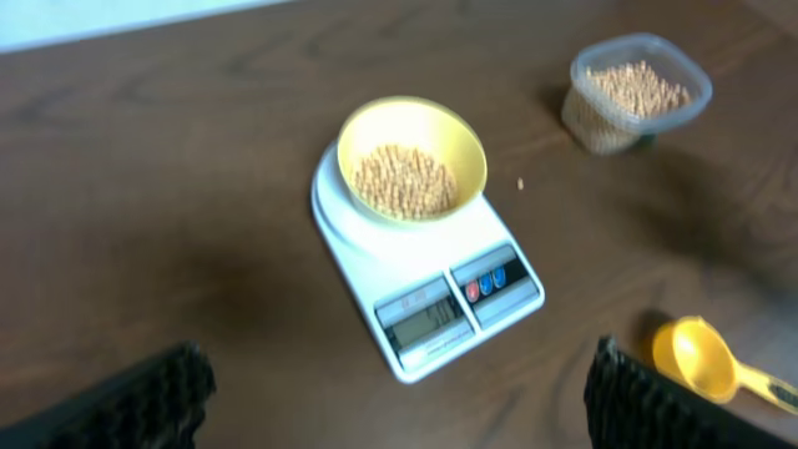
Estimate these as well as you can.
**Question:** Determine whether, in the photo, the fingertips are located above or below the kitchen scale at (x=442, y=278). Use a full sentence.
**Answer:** In the photo, the fingertips are below the kitchen scale at (x=442, y=278).

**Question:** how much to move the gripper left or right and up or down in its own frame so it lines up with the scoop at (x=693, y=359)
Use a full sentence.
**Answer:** To line the gripper up with the scoop at (x=693, y=359) in its own frame, it should move 25.7 cm right and 19.0 cm down.

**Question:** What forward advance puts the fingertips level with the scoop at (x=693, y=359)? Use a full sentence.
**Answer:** Moving straight along its axis, the tool tip reaches the level of the scoop at (x=693, y=359) after 19.5 cm.

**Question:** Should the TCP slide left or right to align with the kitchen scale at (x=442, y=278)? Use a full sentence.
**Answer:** In the photo, the kitchen scale at (x=442, y=278) is found to the right of the gripper.

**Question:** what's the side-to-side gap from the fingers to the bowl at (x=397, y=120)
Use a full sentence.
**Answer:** Relative to the jaws, the side-to-side position of the bowl at (x=397, y=120) is 0.5 cm left.

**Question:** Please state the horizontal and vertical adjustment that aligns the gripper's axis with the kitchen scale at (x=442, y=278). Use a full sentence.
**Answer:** In the gripper's frame, pointing the fingers straight at the kitchen scale at (x=442, y=278) calls for a shift of 3.3 cm right and 11.7 cm down.

